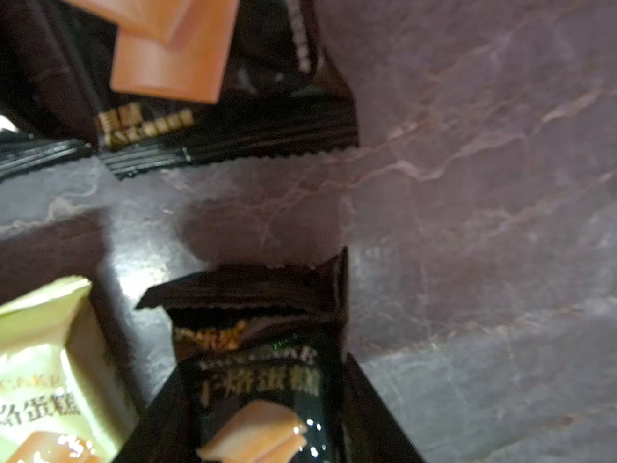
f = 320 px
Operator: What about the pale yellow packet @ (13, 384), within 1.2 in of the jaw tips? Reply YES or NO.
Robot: NO
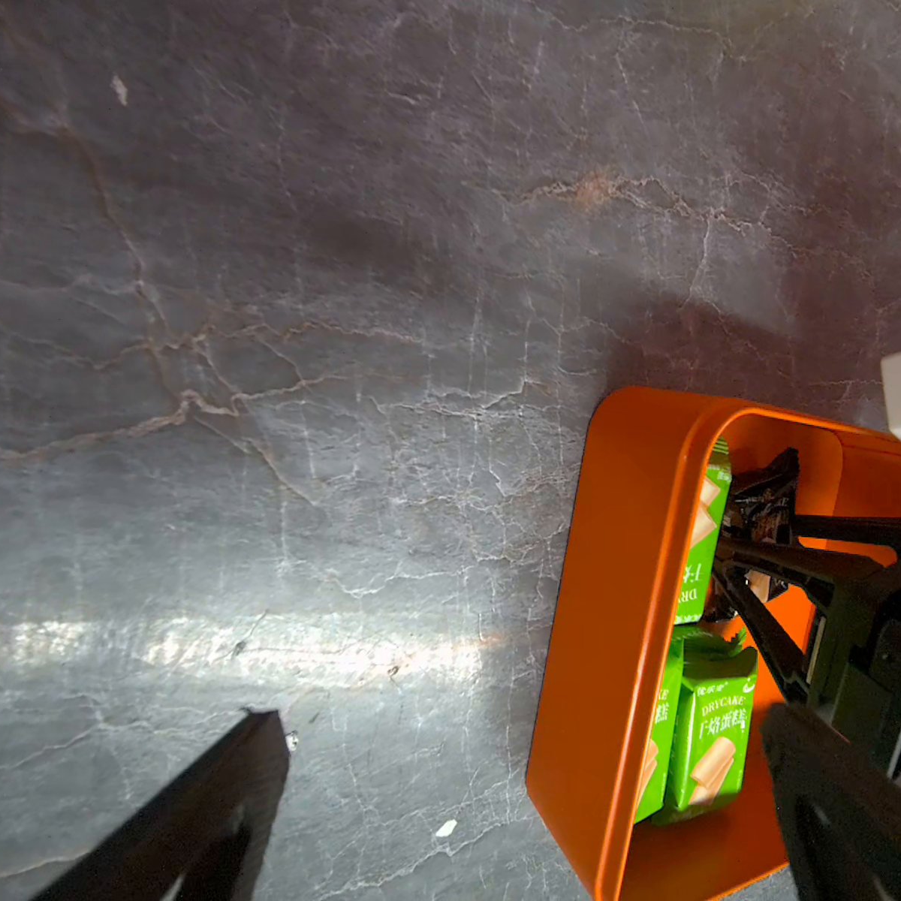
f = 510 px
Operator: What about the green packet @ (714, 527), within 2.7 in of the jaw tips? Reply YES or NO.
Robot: NO
